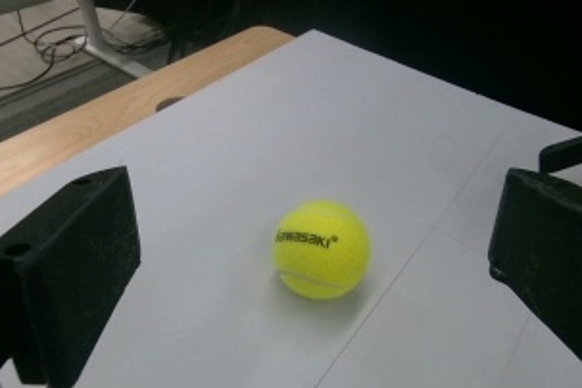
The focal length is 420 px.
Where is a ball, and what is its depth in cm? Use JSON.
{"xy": [321, 248], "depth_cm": 25.8}
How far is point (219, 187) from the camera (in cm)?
37.0
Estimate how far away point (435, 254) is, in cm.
33.6
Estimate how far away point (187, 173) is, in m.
0.378
